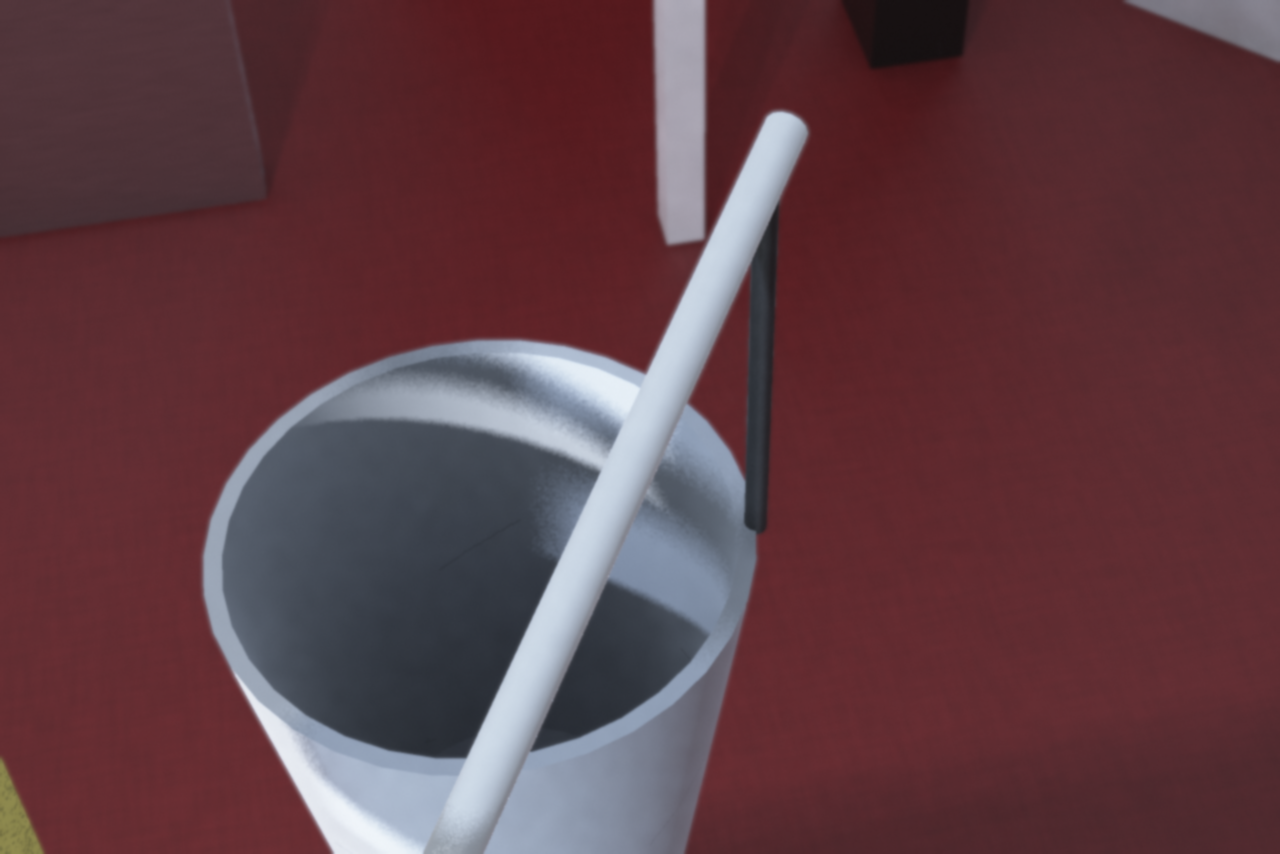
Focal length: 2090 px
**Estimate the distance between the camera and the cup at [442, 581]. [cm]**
approx. 39.9 cm

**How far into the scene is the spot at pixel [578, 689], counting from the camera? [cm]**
approx. 41.9 cm

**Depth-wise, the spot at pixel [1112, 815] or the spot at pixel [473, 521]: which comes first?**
the spot at pixel [473, 521]

